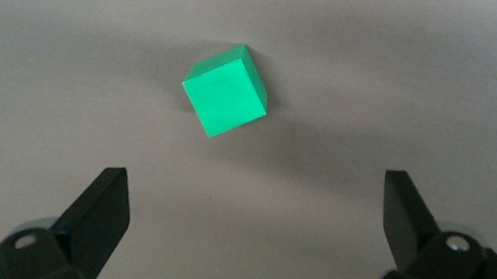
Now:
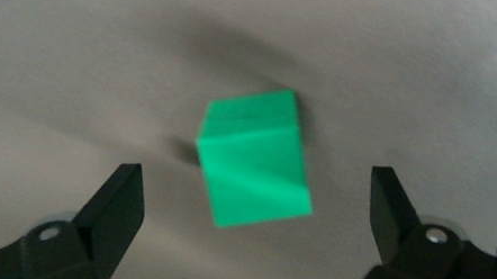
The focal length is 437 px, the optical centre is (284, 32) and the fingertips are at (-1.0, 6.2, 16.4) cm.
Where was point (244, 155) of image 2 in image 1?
[213, 84]
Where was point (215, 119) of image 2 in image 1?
[194, 71]
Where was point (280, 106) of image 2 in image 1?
[235, 52]
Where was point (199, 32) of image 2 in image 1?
[171, 22]
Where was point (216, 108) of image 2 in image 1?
[196, 66]
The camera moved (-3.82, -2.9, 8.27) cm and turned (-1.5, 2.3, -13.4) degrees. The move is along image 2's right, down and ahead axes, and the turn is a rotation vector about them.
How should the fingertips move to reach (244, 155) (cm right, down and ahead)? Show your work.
In image 1: (213, 84)
Lens distortion: small
Corrected for the turn = (213, 84) rotated by (1.5, -2.3, 13.4) degrees = (186, 53)
Parallax in y = 53 − 155 = -102 px
Pixels from centre = 53 − 32 = 21 px
Depth = (focal length × move down − pixels from centre × move ahead) ÷ parallax = (437 × (-2.9) − 21 × 8.27) ÷ (-102) = (-1267.3 − 173.67) ÷ (-102) = -1440.97 ÷ (-102) = 14.1 cm
Right of the camera = (x − centre x) × depth ÷ focal length = (244 − 284) × 14.1 ÷ 437 = -1.3 cm
Down from the camera = (y − centre y) × depth ÷ focal length = (155 − 32) × 14.1 ÷ 437 = 4.0 cm
From the fingertips = (right, down, depth) − fingertips = (-1.3, 4.0, 14.1) − (-1.0, 6.2, 16.4) = (-0.3, -2.2, -2.3) cm
Between the fingers? no
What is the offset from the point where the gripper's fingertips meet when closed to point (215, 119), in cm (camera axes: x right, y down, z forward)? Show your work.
In image 1: (194, 71)
Lens distortion: small
Corrected for the turn = (194, 71) rotated by (1.5, -2.3, 13.4) degrees = (171, 36)
Parallax in y = 36 − 119 = -83 px
Pixels from centre = 36 − 32 = 4 px
Depth = (focal length × move down − pixels from centre × move ahead) ÷ parallax = (437 × (-2.9) − 4 × 8.27) ÷ (-83) = (-1267.3 − 33.08) ÷ (-83) = -1300.38 ÷ (-83) = 15.7 cm
Right of the camera = (x − centre x) × depth ÷ focal length = (215 − 284) × 15.7 ÷ 437 = -2.5 cm
Down from the camera = (y − centre y) × depth ÷ focal length = (119 − 32) × 15.7 ÷ 437 = 3.1 cm
From the fingertips = (right, down, depth) − fingertips = (-2.5, 3.1, 15.7) − (-1.0, 6.2, 16.4) = (-1.5, -3.1, -0.7) cm
Between the fingers? no
